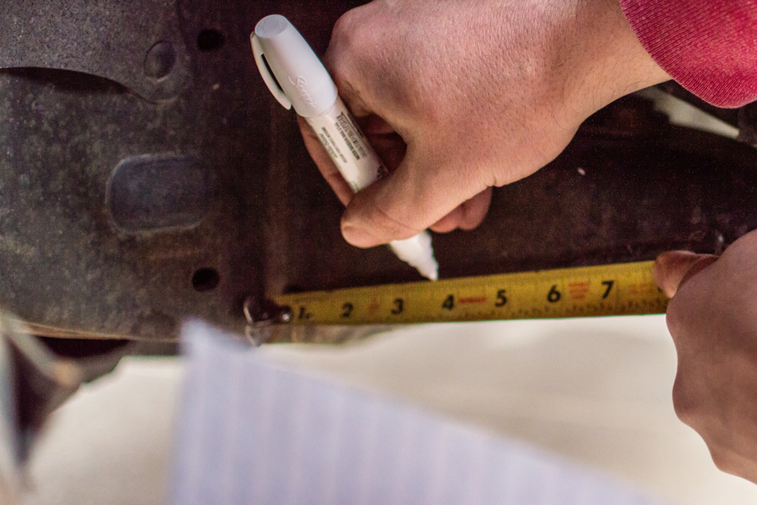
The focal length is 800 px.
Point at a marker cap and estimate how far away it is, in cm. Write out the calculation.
Pixel: (292, 67)
Edges: (260, 20), (322, 113)
Size in pixels = sqrt((322 - 260)^2 + (113 - 20)^2) = 112 px
Physical size: about 4.8 cm
Depth = focal length * physical size / size in pixels = 800 * 4.8 / 112 = 34.3 cm
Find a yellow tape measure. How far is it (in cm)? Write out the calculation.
Pixel: (488, 299)
Edges: (276, 302), (656, 289)
Size in pixels = sqrt((656 - 276)^2 + (302 - 289)^2) = 380 px
Physical size: about 20.7 cm
Depth = focal length * physical size / size in pixels = 800 * 20.7 / 380 = 43.6 cm
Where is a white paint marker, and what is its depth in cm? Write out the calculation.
Pixel: (325, 118)
Edges: (260, 22), (436, 277)
Size in pixels = sqrt((436 - 260)^2 + (277 - 22)^2) = 310 px
Physical size: about 13.9 cm
Depth = focal length * physical size / size in pixels = 800 * 13.9 / 310 = 35.9 cm
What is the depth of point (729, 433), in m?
0.29
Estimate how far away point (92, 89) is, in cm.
36.9
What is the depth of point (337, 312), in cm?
45.6
